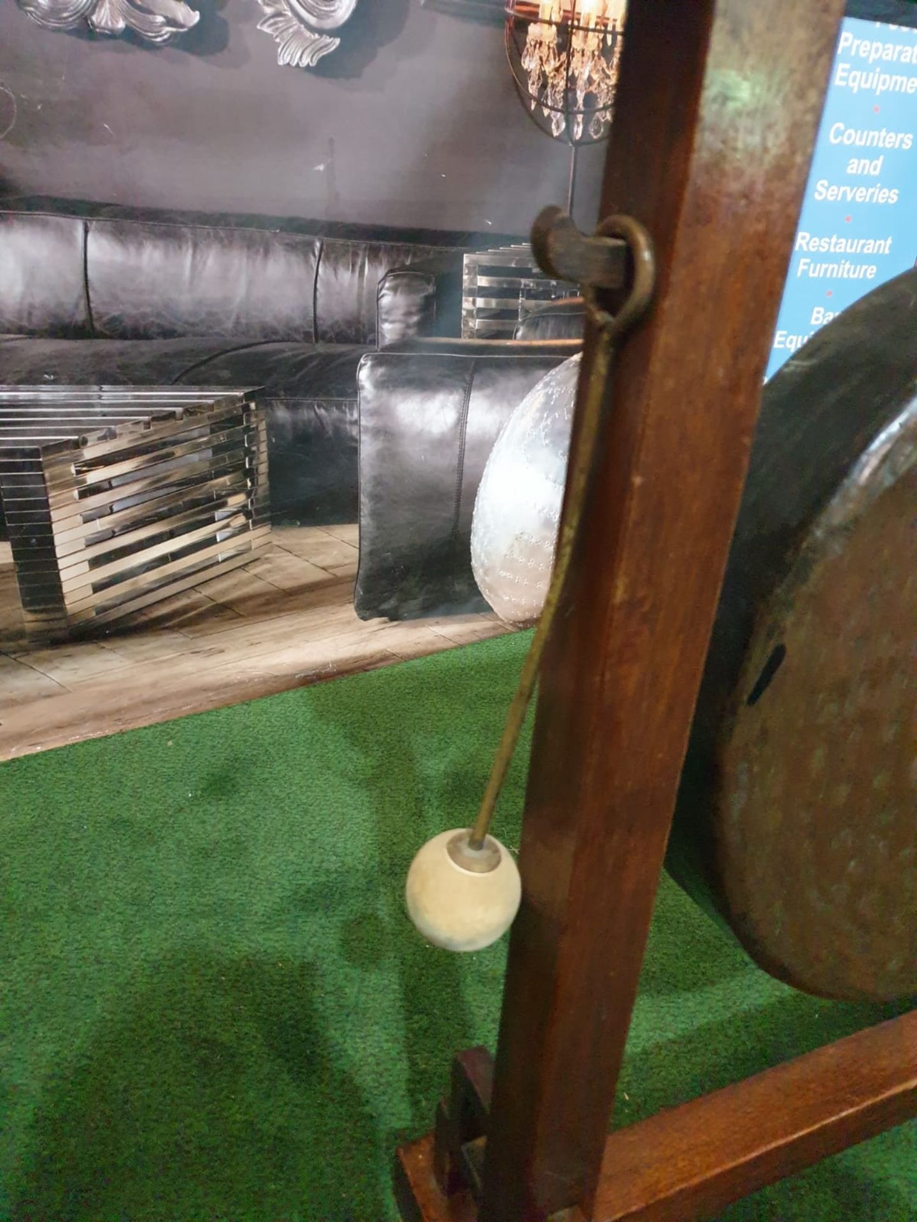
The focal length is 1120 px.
[INFO] the pale round mallet head depth estimate (centimetres): 65
[INFO] the gong mallet range from camera (centimetres): 66
[INFO] the surface at 797,846 observed depth (centimetres): 76
[INFO] distance from camera to the surface at 774,498 (centimetres): 70
[INFO] lens-to-surface at 843,829 distance (centimetres): 78
[INFO] the surface at 551,1031 camera depth (centimetres): 74
[INFO] straight-line distance the gong mallet near 472,855 to the surface at 774,498 (centimetres): 29
